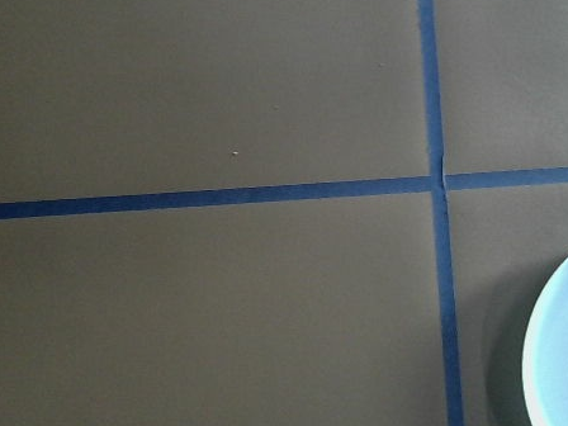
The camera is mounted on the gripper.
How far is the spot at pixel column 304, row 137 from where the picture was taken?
15.2 inches

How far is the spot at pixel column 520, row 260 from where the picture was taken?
14.5 inches

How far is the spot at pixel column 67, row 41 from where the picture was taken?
15.8 inches

